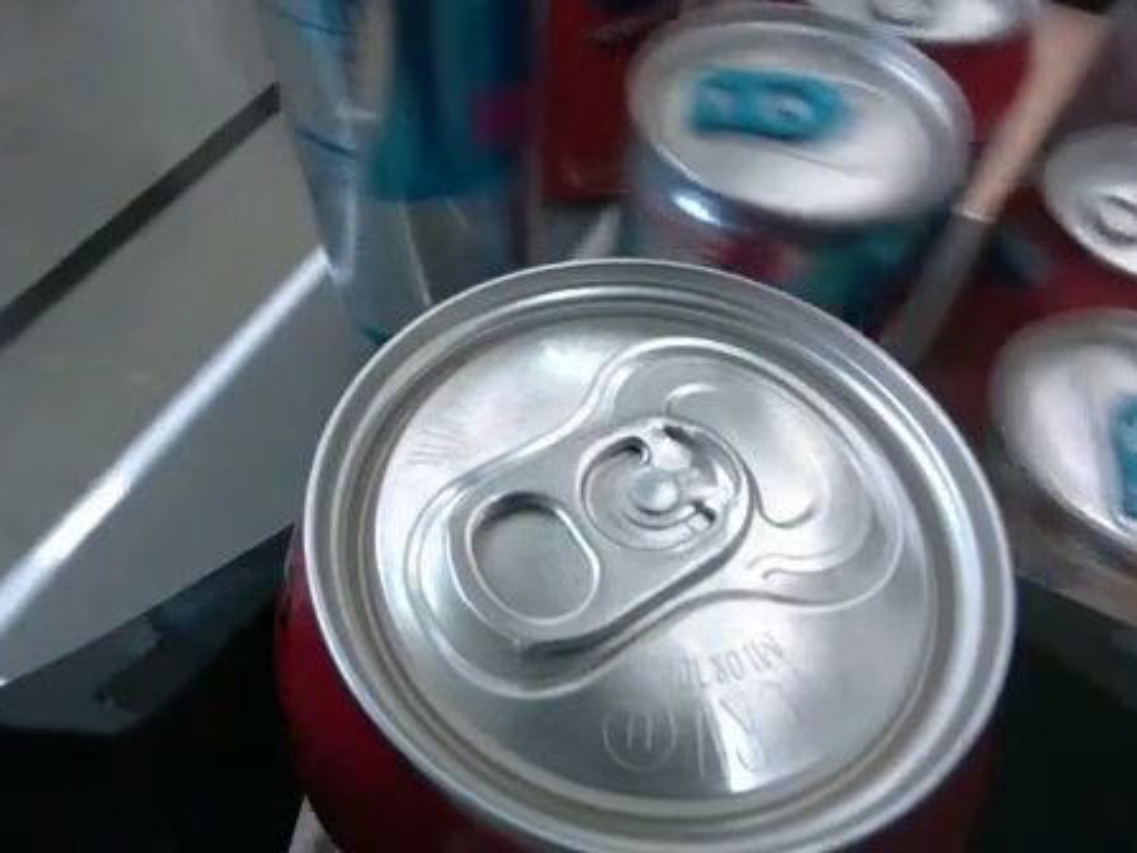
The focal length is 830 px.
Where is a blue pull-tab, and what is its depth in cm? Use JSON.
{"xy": [775, 105], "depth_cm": 13.0}
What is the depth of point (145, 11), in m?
1.965
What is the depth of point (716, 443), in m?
0.078
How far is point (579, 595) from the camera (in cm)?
7.1
